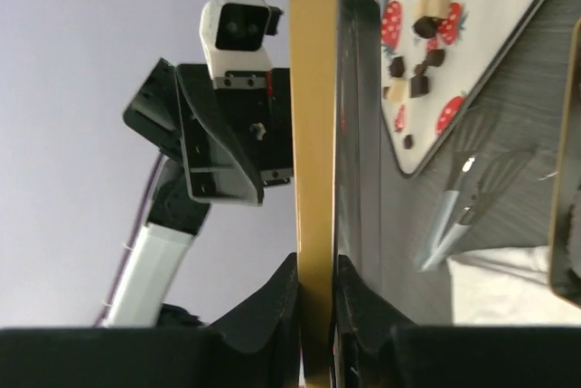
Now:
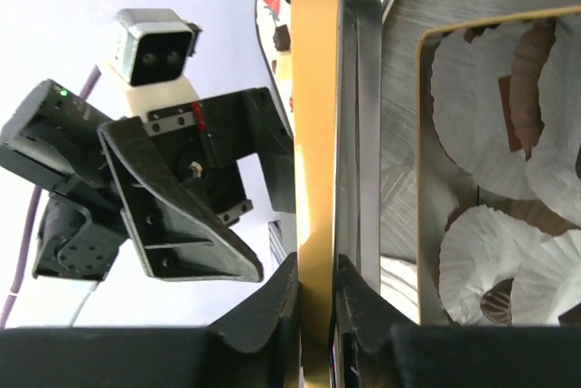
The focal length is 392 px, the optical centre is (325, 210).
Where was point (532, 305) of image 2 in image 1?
out of view
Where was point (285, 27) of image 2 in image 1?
[401, 58]
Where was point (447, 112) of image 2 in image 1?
out of view
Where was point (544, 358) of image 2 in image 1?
on the gripper
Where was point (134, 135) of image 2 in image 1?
moved
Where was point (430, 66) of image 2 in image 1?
out of view
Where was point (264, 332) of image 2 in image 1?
on the gripper
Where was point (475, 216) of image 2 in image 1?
out of view
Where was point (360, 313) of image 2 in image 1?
on the gripper
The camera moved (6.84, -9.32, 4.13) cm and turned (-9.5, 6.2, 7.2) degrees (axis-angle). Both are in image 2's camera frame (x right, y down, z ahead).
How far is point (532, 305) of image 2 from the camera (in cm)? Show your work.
Same point in image 1: out of view, so can't triangulate
Depth by eye ≈ 20.0 cm
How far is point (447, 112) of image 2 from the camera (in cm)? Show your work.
Same point in image 1: out of view, so can't triangulate
Depth by eye ≈ 20.9 cm
